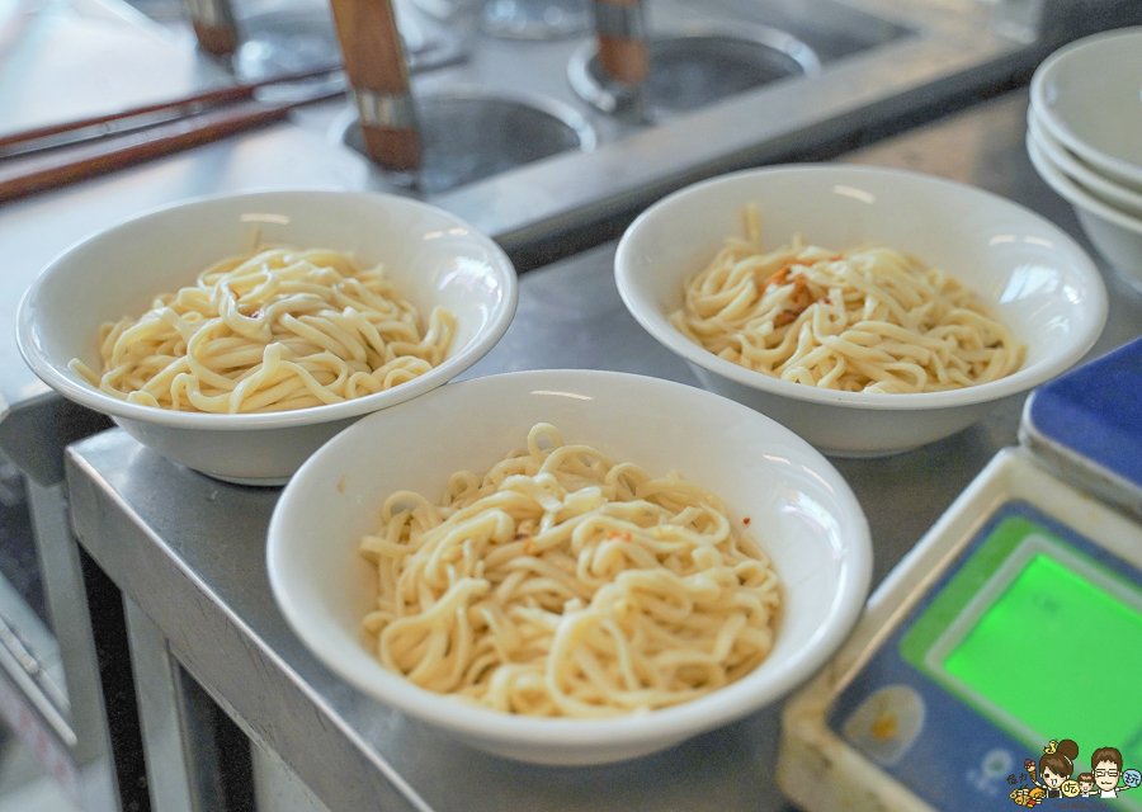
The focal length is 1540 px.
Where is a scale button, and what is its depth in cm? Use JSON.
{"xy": [886, 723], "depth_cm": 40.5}
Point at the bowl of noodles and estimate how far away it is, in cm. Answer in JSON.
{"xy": [571, 563], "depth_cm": 45.9}
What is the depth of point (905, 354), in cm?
55.6
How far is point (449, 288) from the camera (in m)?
0.576
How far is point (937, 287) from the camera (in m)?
0.593
